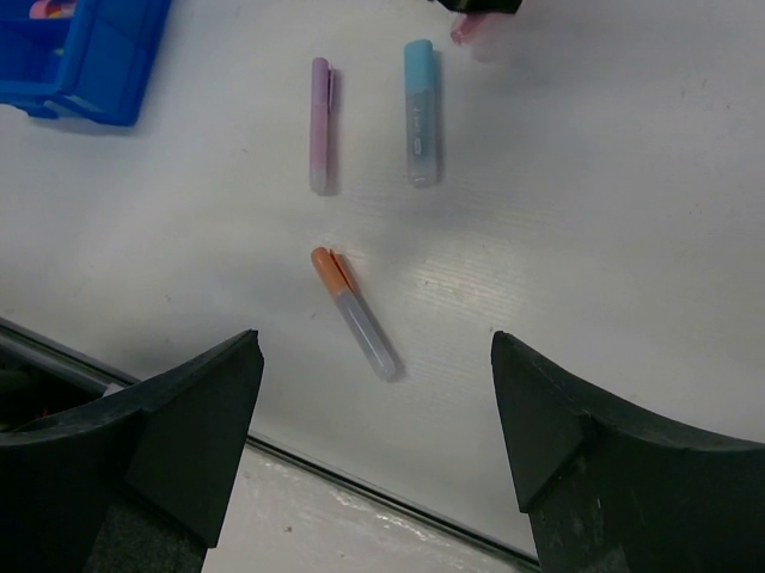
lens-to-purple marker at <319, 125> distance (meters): 0.395
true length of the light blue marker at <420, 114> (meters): 0.118
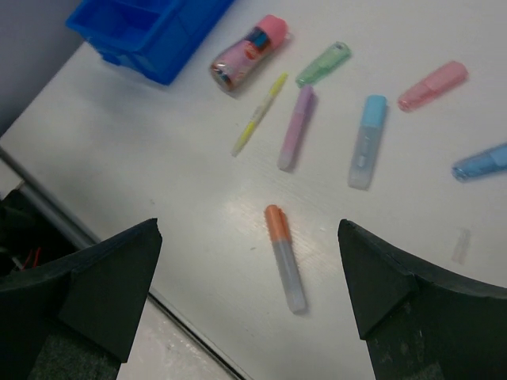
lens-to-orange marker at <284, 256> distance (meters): 0.335
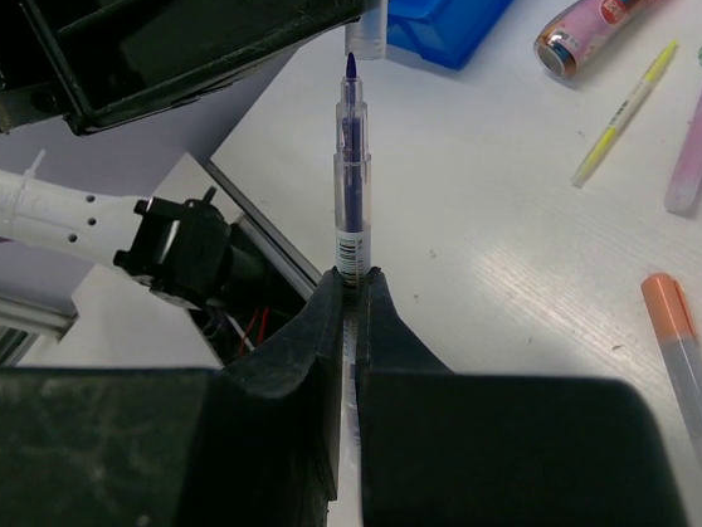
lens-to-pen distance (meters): 0.131
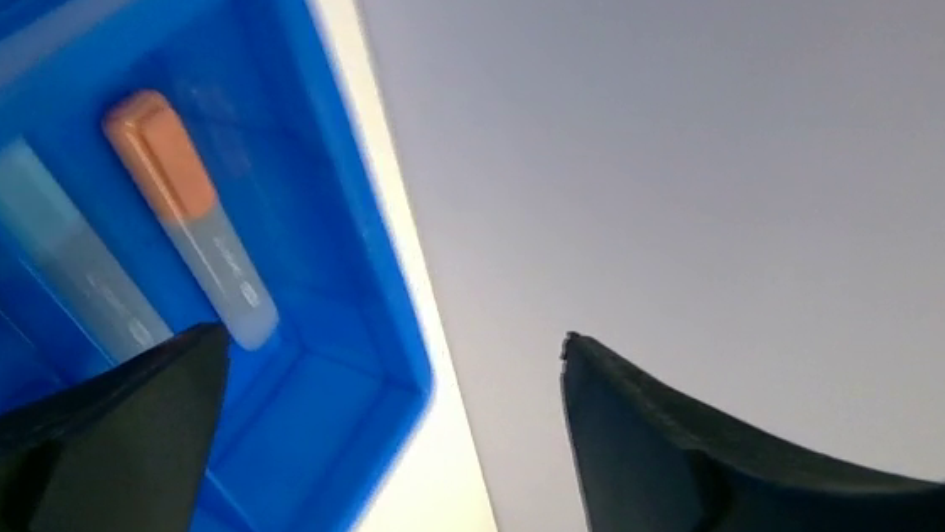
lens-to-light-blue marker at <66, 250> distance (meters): 0.195
